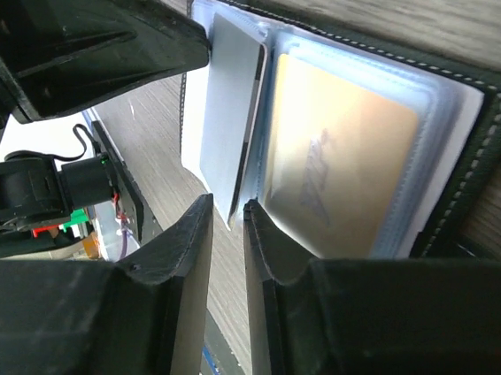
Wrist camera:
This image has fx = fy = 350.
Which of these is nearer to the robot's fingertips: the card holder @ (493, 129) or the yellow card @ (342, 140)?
The yellow card is the closer one.
